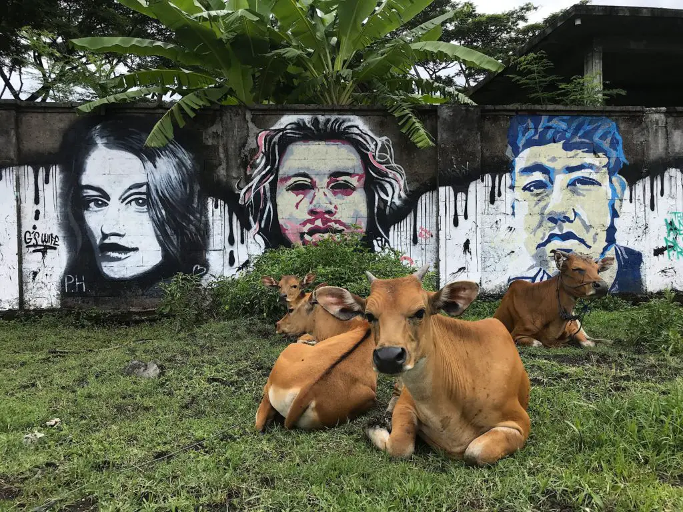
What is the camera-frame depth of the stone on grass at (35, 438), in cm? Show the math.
Edge pixels: (23, 441), (44, 433)
Actual size across the view: about 15.1 cm
Size in pixels = sqrt((44 - 23)^2 + (441 - 433)^2) = 22 px
Focal length: about 540 px
Depth = focal length * actual size / size in pixels = 540 * 15.1 / 22 = 370.6 cm
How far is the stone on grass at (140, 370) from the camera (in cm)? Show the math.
Edge pixels: (123, 368), (161, 370)
Actual size across the view: about 37.2 cm
Size in pixels = sqrt((161 - 123)^2 + (370 - 368)^2) = 38 px
Depth = focal length * actual size / size in pixels = 540 * 37.2 / 38 = 528.6 cm
